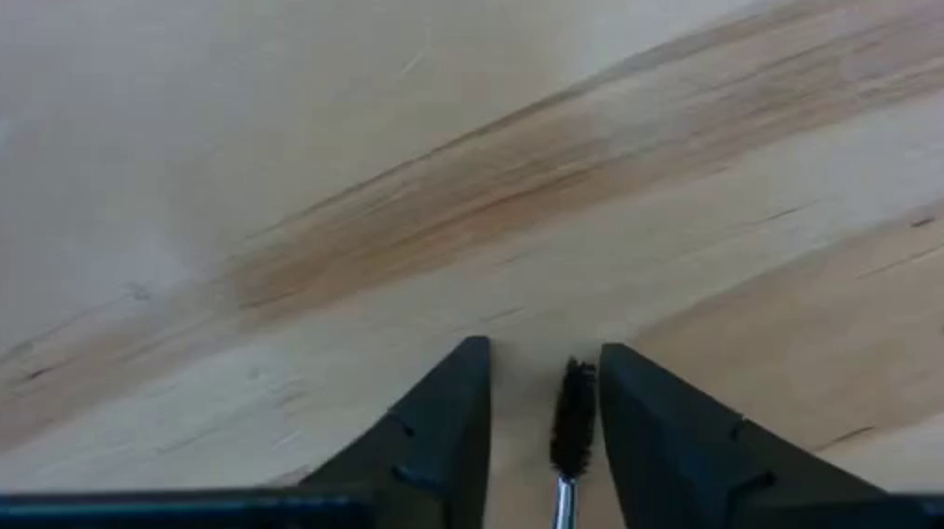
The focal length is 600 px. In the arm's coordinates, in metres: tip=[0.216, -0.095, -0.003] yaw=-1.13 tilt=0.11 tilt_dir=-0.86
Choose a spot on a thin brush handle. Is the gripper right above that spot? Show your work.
Thin brush handle: at (567, 500)
Spot straight below the gripper: (548, 360)
Offset right in the picture ≈ 0.004 m
Offset up in the picture ≈ -0.029 m
Picture right, in the arm's axes = (cos(yaw), sin(yaw)) = (cos(-1.13), sin(-1.13)) = (0.427, -0.904)
Picture up, in the arm's axes = (-sin(yaw), cos(yaw)) = (0.904, 0.427)
Move = offset right × picture right + offset up × picture up = 0.004 × (0.427, -0.904) + (-0.029) × (0.904, 0.427) = (-0.025, -0.016) m
New position = tip + move = (0.216, -0.095) + (-0.025, -0.016) = (0.191, -0.111) m
Length of the move = √((-0.025)² + (-0.016)²) = 0.030 m
Lined up (within 0.02 m)? 0.030 ≥ 0.02, so no
